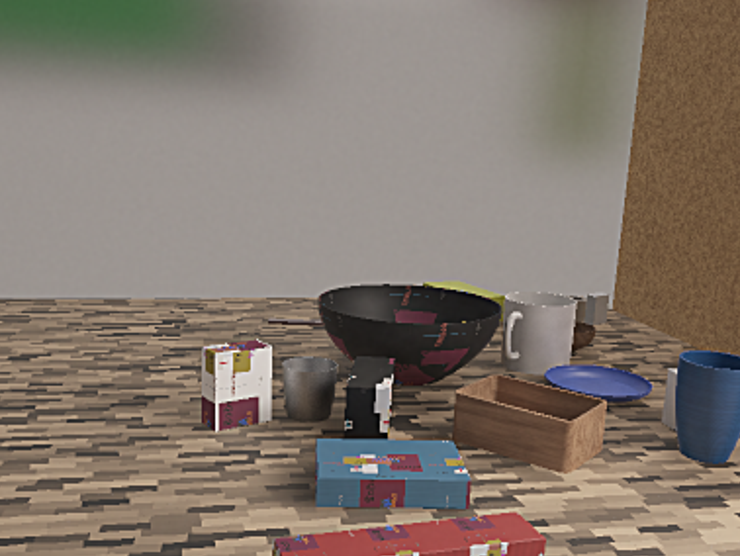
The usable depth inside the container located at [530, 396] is 4.8 centimetres.
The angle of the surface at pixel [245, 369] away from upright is 0 deg.
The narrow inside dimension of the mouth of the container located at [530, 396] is 8.5 centimetres.
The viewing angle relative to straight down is 80 deg.
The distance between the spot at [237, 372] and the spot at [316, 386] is 8.6 centimetres.
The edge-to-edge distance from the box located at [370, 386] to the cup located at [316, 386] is 1.9 centimetres.
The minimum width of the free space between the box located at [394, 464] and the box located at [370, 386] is 3.3 centimetres.
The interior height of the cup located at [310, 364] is 5.5 centimetres.
